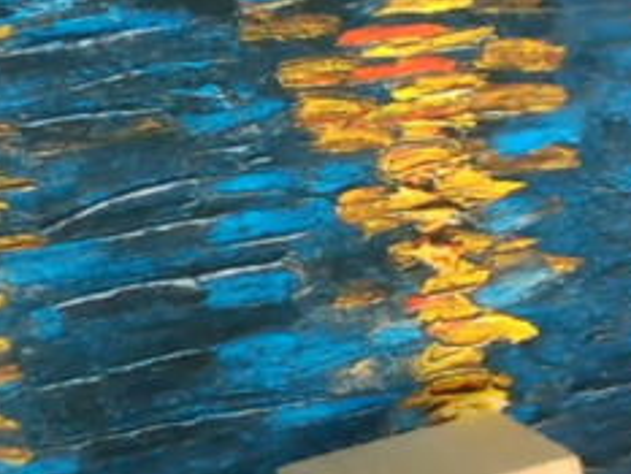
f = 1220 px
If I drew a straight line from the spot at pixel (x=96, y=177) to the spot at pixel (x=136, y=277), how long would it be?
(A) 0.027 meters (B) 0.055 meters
(A)
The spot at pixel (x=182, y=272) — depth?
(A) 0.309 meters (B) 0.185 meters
(A)
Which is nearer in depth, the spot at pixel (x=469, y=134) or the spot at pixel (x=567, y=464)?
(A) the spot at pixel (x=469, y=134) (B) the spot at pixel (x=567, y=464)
(B)
